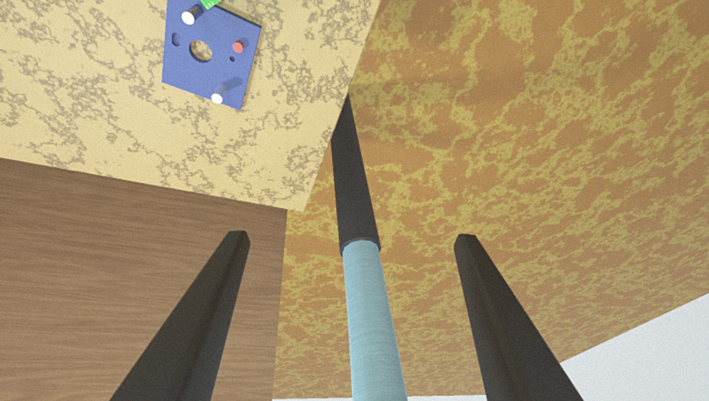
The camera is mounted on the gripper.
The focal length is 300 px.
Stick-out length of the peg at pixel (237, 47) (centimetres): 1 cm
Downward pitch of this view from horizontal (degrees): 46°
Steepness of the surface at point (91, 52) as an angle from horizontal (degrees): 0°
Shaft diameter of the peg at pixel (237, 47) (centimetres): 1 cm
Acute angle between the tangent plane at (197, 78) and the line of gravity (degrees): 90°
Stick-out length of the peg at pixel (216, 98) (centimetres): 3 cm
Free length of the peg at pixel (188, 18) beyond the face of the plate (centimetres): 4 cm
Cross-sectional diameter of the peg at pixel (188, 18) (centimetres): 1 cm
